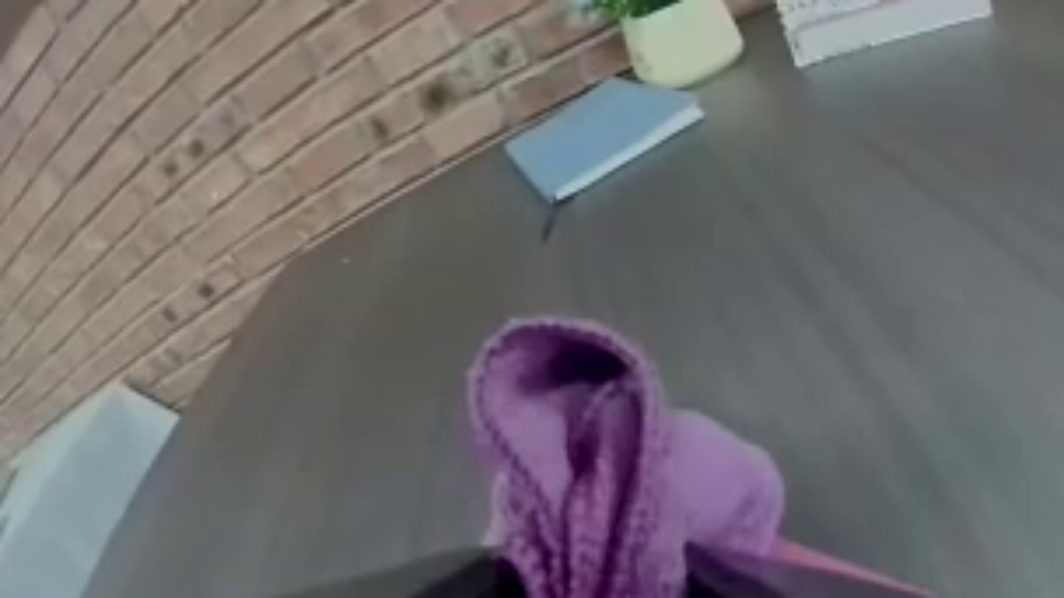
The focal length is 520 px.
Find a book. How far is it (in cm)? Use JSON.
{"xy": [621, 120], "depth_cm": 46.6}
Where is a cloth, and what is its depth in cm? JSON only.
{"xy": [596, 519], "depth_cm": 8.6}
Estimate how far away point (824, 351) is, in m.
0.192
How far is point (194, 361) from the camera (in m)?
0.818
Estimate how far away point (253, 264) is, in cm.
73.0
